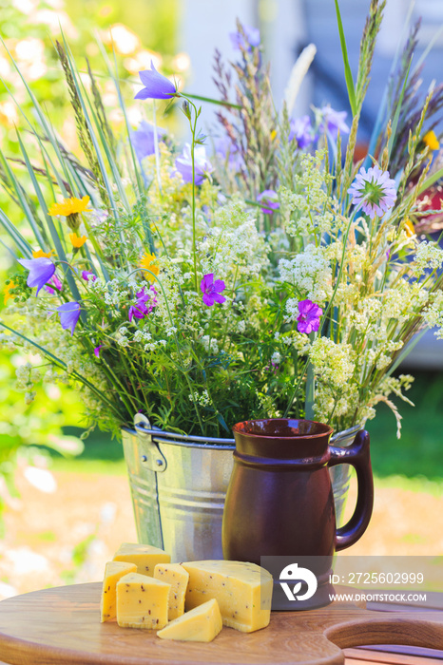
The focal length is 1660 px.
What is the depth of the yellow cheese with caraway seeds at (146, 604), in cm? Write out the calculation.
Edge pixels: (140, 574), (140, 629)
Physical span ≈ 4.1 cm
Span in pixels = 629 - 574 = 55 px
Distance from the camera = focal length * physical span / span in pixels = 1660 * 4.1 / 55 = 123.7 cm
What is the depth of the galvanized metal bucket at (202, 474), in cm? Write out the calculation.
Edge pixels: (126, 470), (341, 524)
Physical span ≈ 17.9 cm
Span in pixels = sqrt((341 - 126)^2 + (524 - 470)^2) = 222 px
Distance from the camera = focal length * physical span / span in pixels = 1660 * 17.9 / 222 = 133.8 cm
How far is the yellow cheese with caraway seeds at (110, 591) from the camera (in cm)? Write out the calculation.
Edge pixels: (121, 562), (111, 621)
Physical span ≈ 4.5 cm
Span in pixels = sqrt((121 - 111)^2 + (621 - 562)^2) = 60 px
Distance from the camera = focal length * physical span / span in pixels = 1660 * 4.5 / 60 = 124.5 cm
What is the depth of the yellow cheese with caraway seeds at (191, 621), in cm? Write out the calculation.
Edge pixels: (157, 636), (218, 605)
Physical span ≈ 5.0 cm
Span in pixels = sqrt((218 - 157)^2 + (636 - 605)^2) = 68 px
Distance from the camera = focal length * physical span / span in pixels = 1660 * 5.0 / 68 = 122.1 cm
